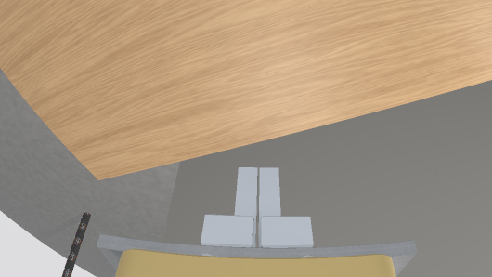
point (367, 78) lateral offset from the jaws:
Right 6.7 inches.
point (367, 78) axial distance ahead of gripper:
12.2 inches.
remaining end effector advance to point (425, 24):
12.0 inches.
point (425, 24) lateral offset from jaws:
Right 9.7 inches.
